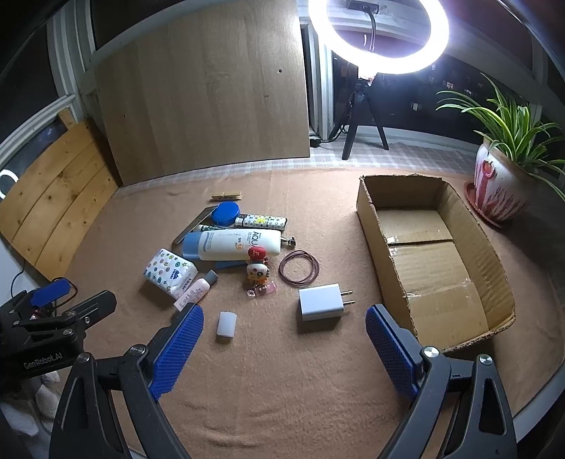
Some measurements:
Q: i need the depth for the white charger at (x=322, y=301)
Use cm. Roughly is fine.
A: 24cm.
Q: Does the camera see the wooden clothespin at (x=227, y=195) from a shorter distance than the white sunscreen tube at (x=240, y=244)? (Y/N)
A: N.
Q: Need depth of the blue tin at (x=225, y=213) from the camera. Use cm. Roughly is fine.
A: 36cm.
Q: How far back from the lens is the small white block at (x=226, y=324) (cm)? Roughly is fine.
A: 24cm.
Q: Distance of the toy keychain at (x=257, y=271) from camera < 60cm? (Y/N)
A: Y.
Q: Depth ordering question: the empty cardboard box at (x=431, y=261) in front of the spot at (x=118, y=251) relative to the camera? (Y/N)
A: Y.
Q: How far off is the tissue pack at (x=170, y=271) from whoever took this picture (cm)? Roughly is fine.
A: 27cm.
